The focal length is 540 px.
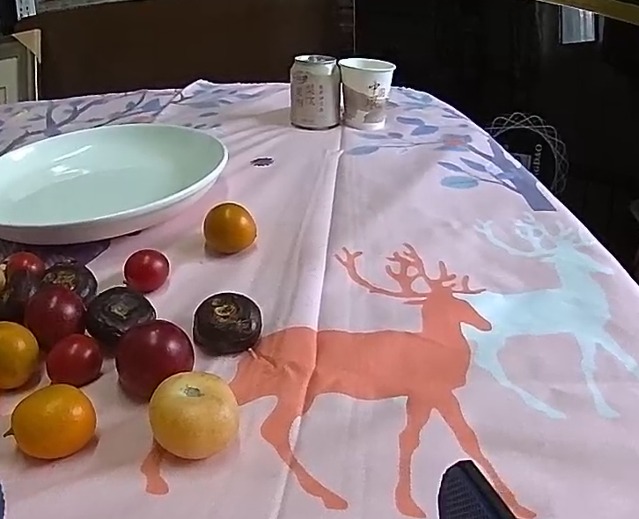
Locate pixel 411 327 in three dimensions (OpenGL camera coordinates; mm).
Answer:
(57, -41, -330)

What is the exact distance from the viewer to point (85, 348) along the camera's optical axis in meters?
0.265

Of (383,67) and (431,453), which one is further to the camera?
(383,67)

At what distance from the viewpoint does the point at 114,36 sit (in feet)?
4.319

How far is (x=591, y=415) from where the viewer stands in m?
0.258

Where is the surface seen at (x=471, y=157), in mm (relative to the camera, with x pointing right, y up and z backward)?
(168, 112, -574)

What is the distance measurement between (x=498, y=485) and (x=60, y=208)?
42.2 centimetres

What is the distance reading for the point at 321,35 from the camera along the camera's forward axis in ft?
4.485

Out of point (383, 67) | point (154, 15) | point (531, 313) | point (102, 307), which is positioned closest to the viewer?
point (102, 307)

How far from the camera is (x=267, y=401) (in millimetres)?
266

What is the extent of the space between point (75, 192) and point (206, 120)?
0.259m

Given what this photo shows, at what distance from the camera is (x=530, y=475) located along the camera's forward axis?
22.7cm

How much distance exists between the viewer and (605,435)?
24.5cm

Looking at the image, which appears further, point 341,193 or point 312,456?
point 341,193

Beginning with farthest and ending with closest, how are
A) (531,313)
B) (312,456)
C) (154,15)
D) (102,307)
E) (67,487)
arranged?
(154,15)
(531,313)
(102,307)
(312,456)
(67,487)

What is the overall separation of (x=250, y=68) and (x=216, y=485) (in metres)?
1.329

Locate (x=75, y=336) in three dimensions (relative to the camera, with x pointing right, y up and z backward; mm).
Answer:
(-131, -41, -270)

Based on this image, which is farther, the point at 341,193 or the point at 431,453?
the point at 341,193

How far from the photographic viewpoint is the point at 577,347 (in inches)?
12.24

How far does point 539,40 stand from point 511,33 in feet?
0.283

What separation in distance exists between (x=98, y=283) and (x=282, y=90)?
585mm

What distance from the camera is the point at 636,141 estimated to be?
1.416 metres

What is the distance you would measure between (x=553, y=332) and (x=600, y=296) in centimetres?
6.8
